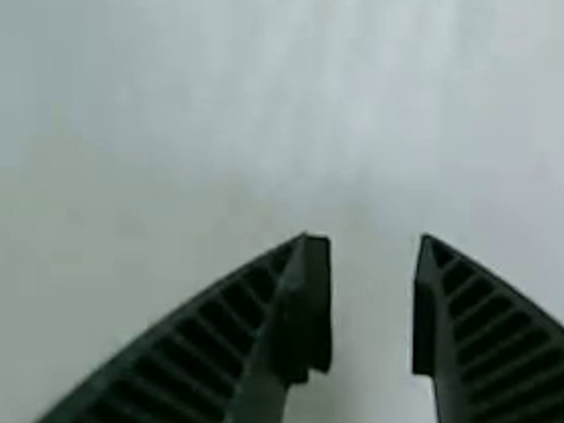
**Question:** The point at column 244, row 212 is how far from the camera, in inches? A rough figure will do.
**Answer:** 6

**Question:** I'd like the distance from the camera to the point at column 397, row 311. In inches, please. A rough figure will do.
**Answer:** 6

**Question:** which is deeper the point at column 556, row 345 or the point at column 107, row 335
**Answer:** point at column 107, row 335

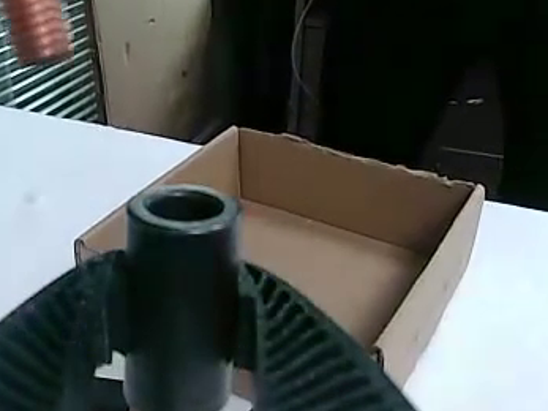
**Question:** The point at column 261, row 236 is how far from the camera, in inches? A rough figure will do.
**Answer:** 17

**Question:** I'd like the distance from the camera to the point at column 60, row 252. In inches, please. A rough figure will do.
**Answer:** 16

**Question:** which is deeper the point at column 281, row 10 or the point at column 231, row 230
**Answer:** point at column 281, row 10

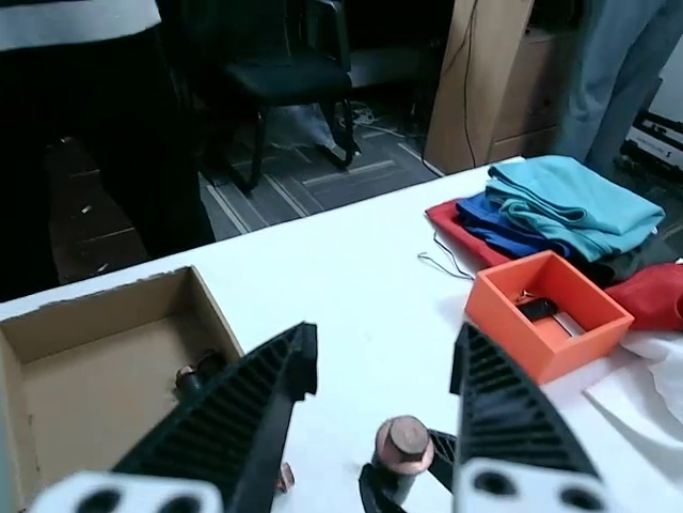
**Question:** The point at column 274, row 308 is how far from the camera, in inches? A rough figure will do.
**Answer:** 18

**Question:** I'd like the distance from the camera to the point at column 187, row 36. In inches, please. A rough figure will do.
**Answer:** 68

**Question:** which is deeper the point at column 149, row 83 or the point at column 59, row 246
**Answer:** point at column 59, row 246

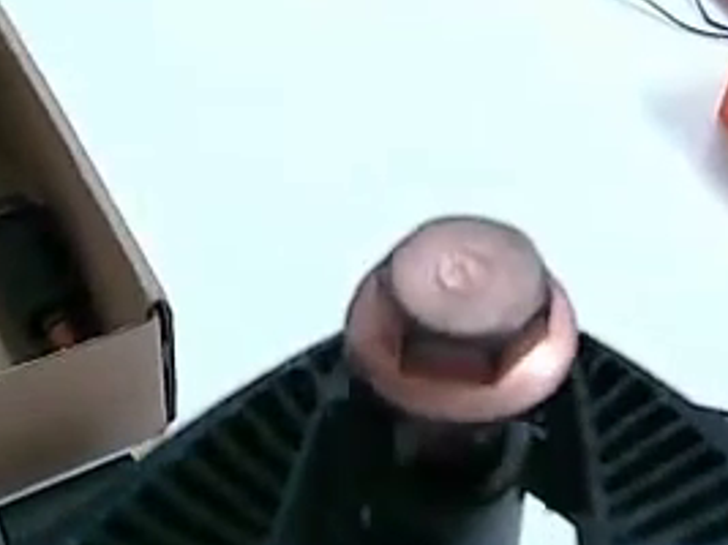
**Question:** The point at column 445, row 320 is how far from the camera, in inches? A rough figure will do.
**Answer:** 5

**Question:** I'd like the distance from the camera to the point at column 462, row 431. In inches, please. A rough figure will do.
**Answer:** 5

**Question:** which is deeper the point at column 672, row 377 or the point at column 453, row 442
**Answer:** point at column 672, row 377

